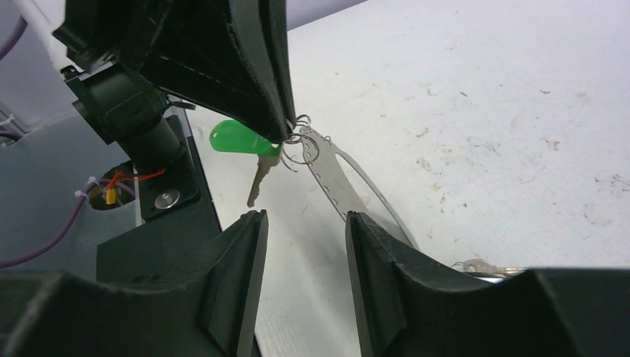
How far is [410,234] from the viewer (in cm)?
29.6

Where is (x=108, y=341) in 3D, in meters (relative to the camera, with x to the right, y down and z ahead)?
(-0.026, 0.021, 0.040)

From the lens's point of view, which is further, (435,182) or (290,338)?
(435,182)

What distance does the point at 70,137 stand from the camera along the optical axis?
53.5 cm

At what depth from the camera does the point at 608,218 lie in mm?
272

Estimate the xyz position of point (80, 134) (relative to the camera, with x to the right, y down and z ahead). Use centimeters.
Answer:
(-38.9, -7.2, 53.4)

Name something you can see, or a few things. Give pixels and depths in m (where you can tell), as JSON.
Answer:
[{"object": "black base plate", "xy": [160, 246], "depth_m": 0.339}, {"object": "green key", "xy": [233, 138], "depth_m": 0.197}, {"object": "keyring", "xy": [344, 179]}]

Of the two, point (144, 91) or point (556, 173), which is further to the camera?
point (144, 91)

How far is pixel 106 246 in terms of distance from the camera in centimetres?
35.3

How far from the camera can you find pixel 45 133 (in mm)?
561

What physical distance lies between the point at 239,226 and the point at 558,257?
0.268 metres

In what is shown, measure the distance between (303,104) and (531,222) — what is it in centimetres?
31.9

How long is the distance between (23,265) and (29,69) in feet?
1.231

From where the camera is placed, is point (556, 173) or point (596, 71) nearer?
point (556, 173)

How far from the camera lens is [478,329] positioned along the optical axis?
4.3 centimetres

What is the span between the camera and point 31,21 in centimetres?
28.5

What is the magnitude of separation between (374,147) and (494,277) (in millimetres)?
187

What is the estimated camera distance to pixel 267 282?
0.292m
